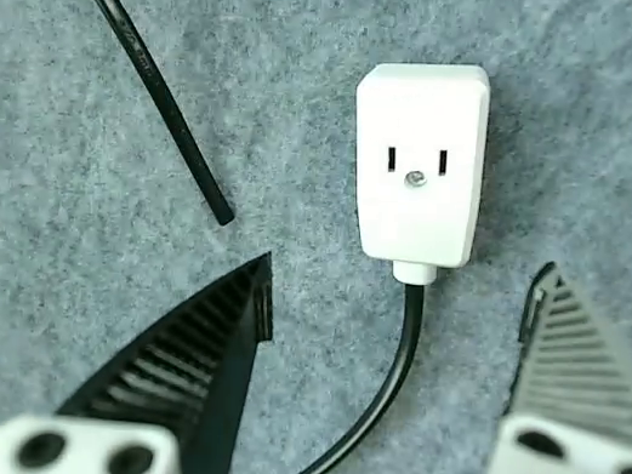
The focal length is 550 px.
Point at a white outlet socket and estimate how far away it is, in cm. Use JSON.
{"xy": [421, 165], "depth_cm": 12.6}
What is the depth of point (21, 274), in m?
0.203
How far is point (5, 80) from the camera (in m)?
0.180
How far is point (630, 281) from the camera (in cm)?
13.9
